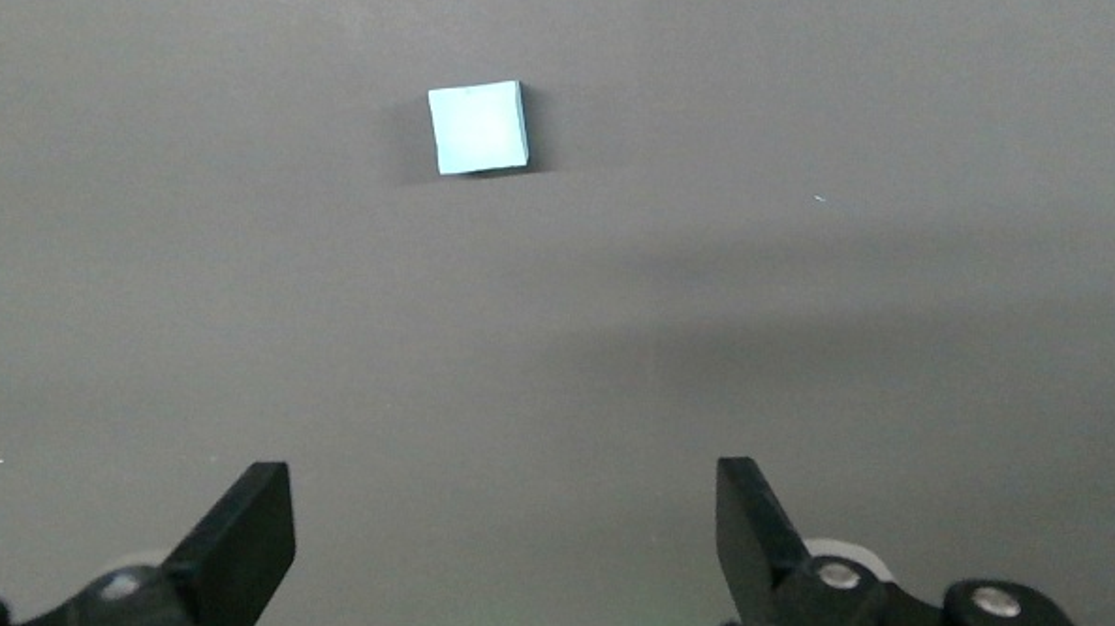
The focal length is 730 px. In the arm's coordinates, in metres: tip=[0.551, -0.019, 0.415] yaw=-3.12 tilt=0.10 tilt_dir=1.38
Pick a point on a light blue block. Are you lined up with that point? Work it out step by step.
Light blue block: at (478, 119)
Where the gripper would land: (550, 214)
Offset right in the picture ≈ -0.046 m
Offset up in the picture ≈ 0.077 m
Picture right, in the arm's axes = (cos(yaw), sin(yaw)) = (cos(-3.12), sin(-3.12)) = (-1.000, -0.022)
Picture up, in the arm's axes = (-sin(yaw), cos(yaw)) = (0.022, -1.000)
Move = offset right * picture right + offset up * picture up = -0.046 * (-1.000, -0.022) + 0.077 * (0.022, -1.000) = (0.048, -0.076) m
New position = tip + move = (0.551, -0.019) + (0.048, -0.076) = (0.599, -0.095) m
Distance to move = sqrt(0.048^2 + (-0.076)^2) = 0.090 m
Lined up (within 0.02 m)? 0.090 >= 0.02, so no
